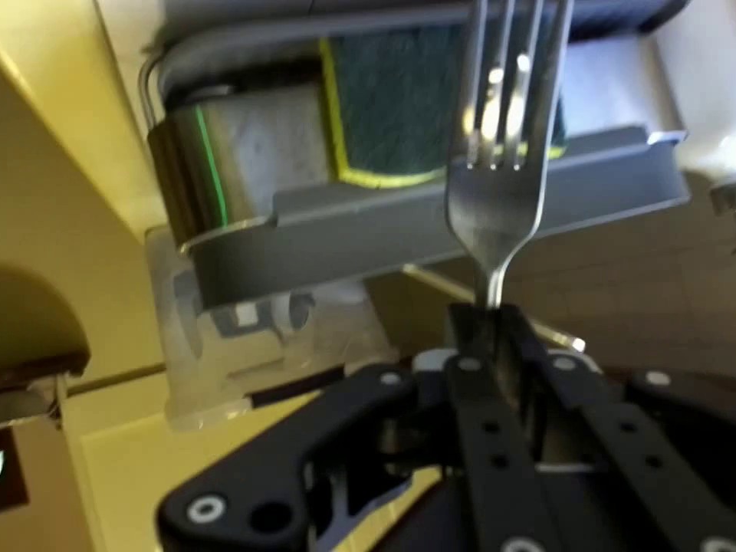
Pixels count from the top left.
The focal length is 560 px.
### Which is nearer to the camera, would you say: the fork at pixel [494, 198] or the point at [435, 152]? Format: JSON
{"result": "fork at pixel [494, 198]"}

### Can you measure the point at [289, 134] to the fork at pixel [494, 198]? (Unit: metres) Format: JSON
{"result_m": 0.153}

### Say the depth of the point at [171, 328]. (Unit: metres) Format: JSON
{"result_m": 0.772}

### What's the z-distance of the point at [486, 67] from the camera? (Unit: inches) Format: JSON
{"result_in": 5.7}

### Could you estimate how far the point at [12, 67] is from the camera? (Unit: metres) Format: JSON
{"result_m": 0.295}

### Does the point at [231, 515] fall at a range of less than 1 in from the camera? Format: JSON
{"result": false}

